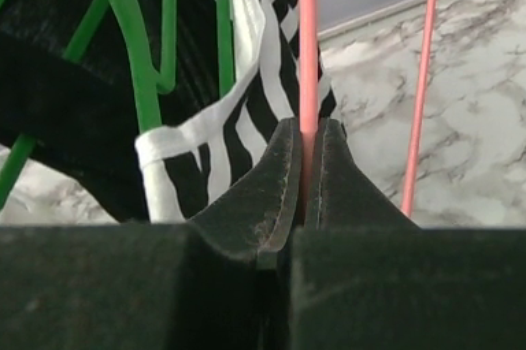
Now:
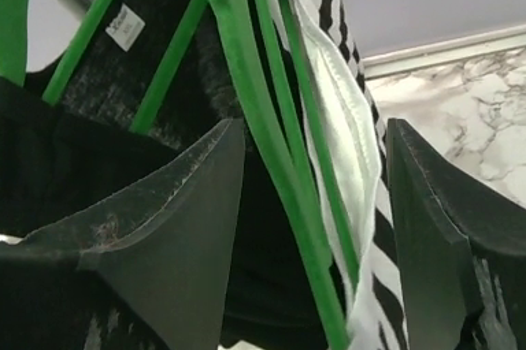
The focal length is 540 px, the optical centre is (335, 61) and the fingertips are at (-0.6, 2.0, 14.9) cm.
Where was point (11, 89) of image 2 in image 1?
out of view
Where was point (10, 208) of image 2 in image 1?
out of view
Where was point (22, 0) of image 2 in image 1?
out of view
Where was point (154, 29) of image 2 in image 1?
out of view
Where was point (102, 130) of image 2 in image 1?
[30, 48]
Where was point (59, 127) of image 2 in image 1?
out of view
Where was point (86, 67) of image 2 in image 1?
[20, 3]
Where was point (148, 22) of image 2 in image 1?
out of view
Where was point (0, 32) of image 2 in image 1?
out of view
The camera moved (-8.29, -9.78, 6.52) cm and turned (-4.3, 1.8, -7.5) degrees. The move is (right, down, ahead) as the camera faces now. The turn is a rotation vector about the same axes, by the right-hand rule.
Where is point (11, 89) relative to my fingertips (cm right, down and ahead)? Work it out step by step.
Same point in image 1: out of view, so can't triangulate
Estimated depth ~ 23.5 cm
Right of the camera ~ -14.3 cm
Down from the camera ~ 1.2 cm
Offset = (right, down, depth) - fingertips = (-14.3, 1.2, 23.5) - (-0.6, 2.0, 14.9) = (-13.7, -0.8, 8.6) cm
Between the fingers? no
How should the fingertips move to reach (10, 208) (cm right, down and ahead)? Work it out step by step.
Same point in image 1: out of view, so can't triangulate
Estimated depth ~ 24.0 cm
Right of the camera ~ -14.6 cm
Down from the camera ~ 6.6 cm
Offset = (right, down, depth) - fingertips = (-14.6, 6.6, 24.0) - (-0.6, 2.0, 14.9) = (-14.0, 4.6, 9.1) cm
Between the fingers? no
